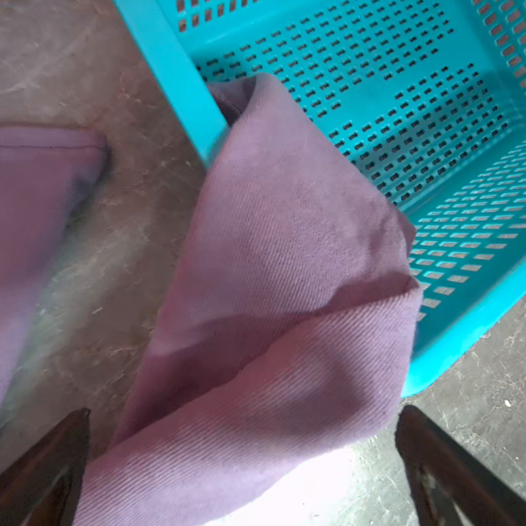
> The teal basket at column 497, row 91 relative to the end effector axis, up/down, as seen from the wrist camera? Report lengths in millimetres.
up: 80
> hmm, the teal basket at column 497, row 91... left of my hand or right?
right
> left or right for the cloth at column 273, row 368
right
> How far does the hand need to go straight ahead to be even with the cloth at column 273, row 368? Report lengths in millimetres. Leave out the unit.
23
